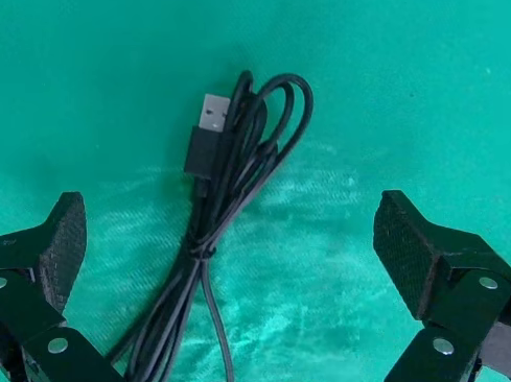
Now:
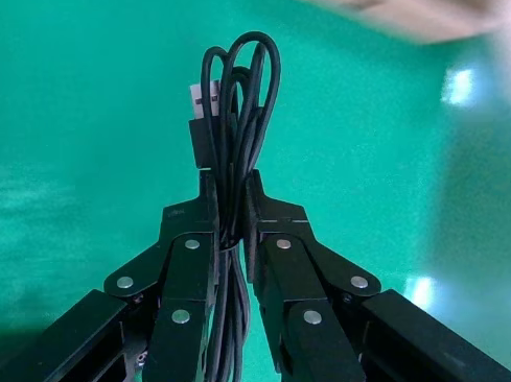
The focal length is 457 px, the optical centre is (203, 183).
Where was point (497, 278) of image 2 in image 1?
out of view
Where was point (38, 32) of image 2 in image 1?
out of view
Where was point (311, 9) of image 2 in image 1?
out of view
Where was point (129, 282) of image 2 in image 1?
on the gripper
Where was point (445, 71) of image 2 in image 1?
out of view
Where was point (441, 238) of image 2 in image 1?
out of view
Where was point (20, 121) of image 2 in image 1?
[304, 61]
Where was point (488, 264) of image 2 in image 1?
out of view
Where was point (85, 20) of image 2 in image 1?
out of view
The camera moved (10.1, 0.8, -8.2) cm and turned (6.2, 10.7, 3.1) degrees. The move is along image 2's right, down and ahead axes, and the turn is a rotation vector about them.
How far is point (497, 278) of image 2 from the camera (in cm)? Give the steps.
In image 1: out of view, so can't triangulate
Depth ≈ 39.4 cm
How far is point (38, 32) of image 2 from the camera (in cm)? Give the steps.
In image 1: out of view, so can't triangulate
Depth ≈ 24.4 cm
